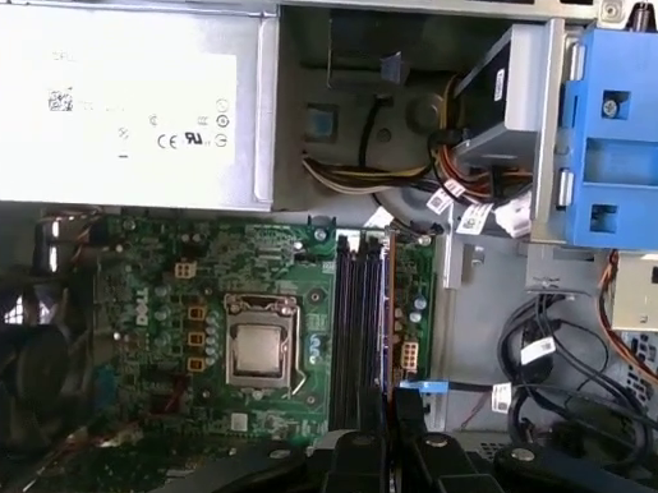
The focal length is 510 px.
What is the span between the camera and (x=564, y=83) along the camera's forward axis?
196 millimetres

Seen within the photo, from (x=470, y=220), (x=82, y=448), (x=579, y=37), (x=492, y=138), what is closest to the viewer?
(x=579, y=37)

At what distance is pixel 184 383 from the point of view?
1.185ft

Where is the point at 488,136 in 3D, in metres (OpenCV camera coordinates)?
(0.072, -0.050, 0.228)

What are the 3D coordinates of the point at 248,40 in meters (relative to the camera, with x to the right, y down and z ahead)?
(-0.032, -0.081, 0.203)

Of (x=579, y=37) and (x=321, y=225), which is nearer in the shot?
(x=579, y=37)

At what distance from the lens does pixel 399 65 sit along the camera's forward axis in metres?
0.20

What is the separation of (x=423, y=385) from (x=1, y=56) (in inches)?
11.38

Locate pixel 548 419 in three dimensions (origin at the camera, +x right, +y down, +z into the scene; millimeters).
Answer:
(157, 124, 348)

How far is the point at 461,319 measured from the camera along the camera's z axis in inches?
14.48

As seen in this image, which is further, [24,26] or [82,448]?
[82,448]

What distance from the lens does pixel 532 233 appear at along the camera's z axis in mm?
202

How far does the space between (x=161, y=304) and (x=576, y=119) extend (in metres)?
0.28

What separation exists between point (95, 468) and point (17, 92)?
234mm

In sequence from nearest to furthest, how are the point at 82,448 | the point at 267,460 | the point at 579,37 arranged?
the point at 267,460, the point at 579,37, the point at 82,448

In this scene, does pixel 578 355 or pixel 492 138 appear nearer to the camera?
pixel 492 138

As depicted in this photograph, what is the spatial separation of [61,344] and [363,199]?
0.677 ft

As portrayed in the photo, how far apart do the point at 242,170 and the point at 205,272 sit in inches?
6.48

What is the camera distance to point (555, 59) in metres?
0.19

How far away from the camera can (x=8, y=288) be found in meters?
0.23

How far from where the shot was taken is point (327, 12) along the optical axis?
202 mm

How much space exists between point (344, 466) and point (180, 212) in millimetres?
285

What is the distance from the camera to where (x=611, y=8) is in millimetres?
189
